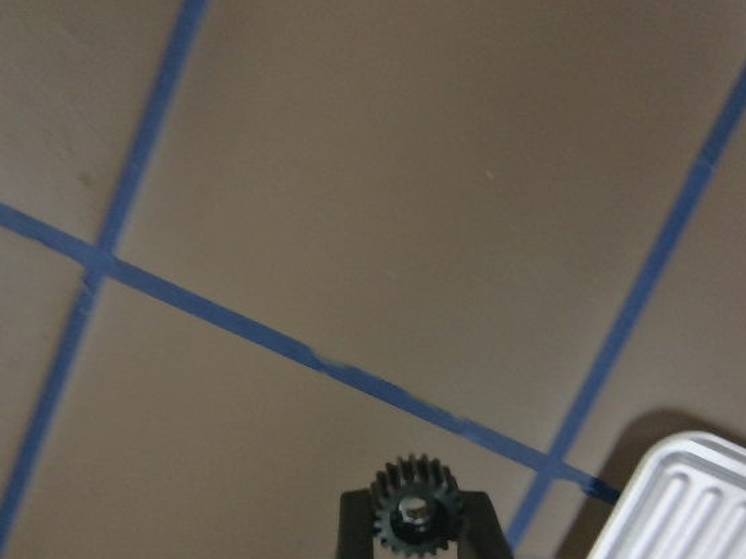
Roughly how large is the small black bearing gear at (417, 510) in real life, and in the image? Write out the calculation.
Real size ≈ 2.4 cm
Edges: (413, 456), (421, 556)
Size in the image = √((421 - 413)² + (556 - 456)²) = 100 px
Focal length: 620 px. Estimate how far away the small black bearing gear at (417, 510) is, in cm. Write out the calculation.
Distance = focal length × real size / size in the image = 620 × 2.4 / 100 = 14.9 cm
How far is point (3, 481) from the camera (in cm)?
31.9
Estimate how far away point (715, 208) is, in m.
0.289
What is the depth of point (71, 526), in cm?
32.4
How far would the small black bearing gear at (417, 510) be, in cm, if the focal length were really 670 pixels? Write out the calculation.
Distance = focal length × real size / size in the image = 670 × 2.4 / 100 = 16.1 cm
